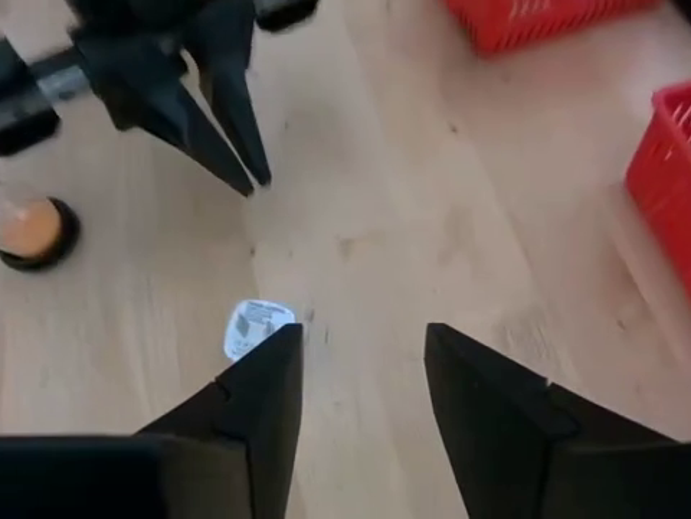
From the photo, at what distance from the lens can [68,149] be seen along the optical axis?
28.4 centimetres

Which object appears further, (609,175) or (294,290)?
(609,175)

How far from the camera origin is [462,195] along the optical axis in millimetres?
263

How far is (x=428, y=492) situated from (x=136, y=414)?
5.63 inches

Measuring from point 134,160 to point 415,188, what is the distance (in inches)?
6.70

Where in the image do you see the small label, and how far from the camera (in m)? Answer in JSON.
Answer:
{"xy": [256, 325], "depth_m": 0.202}

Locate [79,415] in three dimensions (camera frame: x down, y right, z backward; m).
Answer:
(0.078, -0.132, -0.223)

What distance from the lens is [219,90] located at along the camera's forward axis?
0.203 meters

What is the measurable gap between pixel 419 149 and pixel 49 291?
0.224 metres

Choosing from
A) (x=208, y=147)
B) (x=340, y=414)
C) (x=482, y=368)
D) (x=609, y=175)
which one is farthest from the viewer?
(x=609, y=175)

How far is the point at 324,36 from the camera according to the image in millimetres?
312

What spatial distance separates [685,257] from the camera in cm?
23.1

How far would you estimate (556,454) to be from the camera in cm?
5.9

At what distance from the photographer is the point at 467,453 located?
84 millimetres

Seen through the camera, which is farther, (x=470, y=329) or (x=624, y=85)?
(x=624, y=85)

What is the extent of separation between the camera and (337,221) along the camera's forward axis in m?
0.259

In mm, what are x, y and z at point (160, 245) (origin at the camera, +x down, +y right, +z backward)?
(-8, -104, -257)

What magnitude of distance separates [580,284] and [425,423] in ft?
0.348
